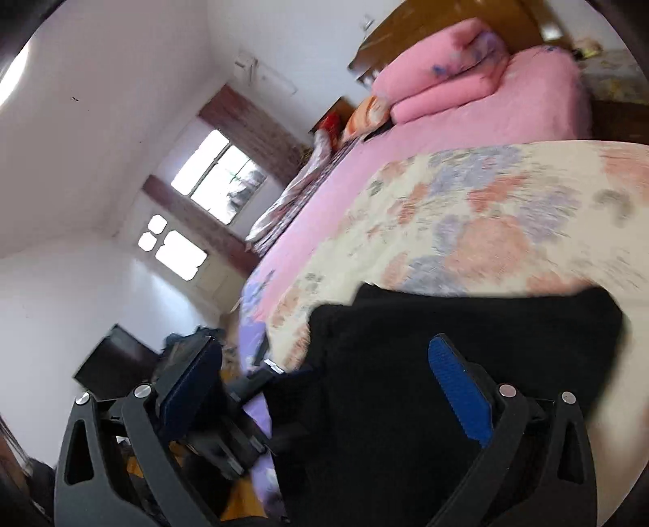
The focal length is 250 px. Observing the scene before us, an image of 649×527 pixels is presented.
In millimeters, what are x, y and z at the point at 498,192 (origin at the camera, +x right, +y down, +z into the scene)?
(243, -106, 281)

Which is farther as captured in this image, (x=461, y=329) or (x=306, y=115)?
(x=306, y=115)

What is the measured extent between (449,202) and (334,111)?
3138 mm

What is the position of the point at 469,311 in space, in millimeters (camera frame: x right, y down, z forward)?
(129, 39, 196)

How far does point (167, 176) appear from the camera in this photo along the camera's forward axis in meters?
3.519

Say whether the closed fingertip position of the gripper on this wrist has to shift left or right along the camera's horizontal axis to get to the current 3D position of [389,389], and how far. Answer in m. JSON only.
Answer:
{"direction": "right", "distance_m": 0.059}

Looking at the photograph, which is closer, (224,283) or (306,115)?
(306,115)

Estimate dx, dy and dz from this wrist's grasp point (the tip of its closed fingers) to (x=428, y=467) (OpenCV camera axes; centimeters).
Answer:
(8.0, 12.1, 0.9)

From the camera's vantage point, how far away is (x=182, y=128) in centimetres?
332.7

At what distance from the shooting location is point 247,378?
0.929 ft

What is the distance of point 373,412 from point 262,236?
310.8 centimetres

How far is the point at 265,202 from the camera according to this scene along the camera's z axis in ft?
14.515

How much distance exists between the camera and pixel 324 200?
4.828 ft

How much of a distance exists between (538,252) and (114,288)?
163.60 inches

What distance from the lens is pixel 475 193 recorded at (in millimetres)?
321

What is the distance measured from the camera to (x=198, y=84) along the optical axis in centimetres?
294.9

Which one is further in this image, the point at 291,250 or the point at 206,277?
the point at 206,277

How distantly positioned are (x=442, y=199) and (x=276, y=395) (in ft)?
1.281

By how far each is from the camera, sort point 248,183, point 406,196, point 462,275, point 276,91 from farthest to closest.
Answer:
point 248,183
point 276,91
point 406,196
point 462,275

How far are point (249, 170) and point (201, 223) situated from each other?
4.236 feet

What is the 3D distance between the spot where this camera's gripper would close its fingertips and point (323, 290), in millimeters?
406

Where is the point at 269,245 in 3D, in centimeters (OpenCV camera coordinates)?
(-61.7, -25.1, 271.4)

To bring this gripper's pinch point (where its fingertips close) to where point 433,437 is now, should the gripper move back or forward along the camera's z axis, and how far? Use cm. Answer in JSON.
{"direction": "forward", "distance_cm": 2.6}

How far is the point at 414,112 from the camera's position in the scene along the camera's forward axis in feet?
3.331

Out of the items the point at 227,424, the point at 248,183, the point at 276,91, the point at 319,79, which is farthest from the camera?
the point at 248,183

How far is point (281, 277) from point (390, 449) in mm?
1064

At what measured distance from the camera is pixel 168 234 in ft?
12.360
